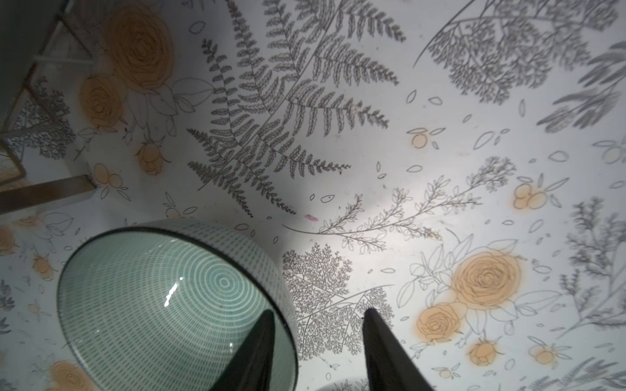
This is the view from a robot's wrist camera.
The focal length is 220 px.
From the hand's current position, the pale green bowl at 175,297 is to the left.
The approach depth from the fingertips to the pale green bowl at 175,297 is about 4 centimeters.
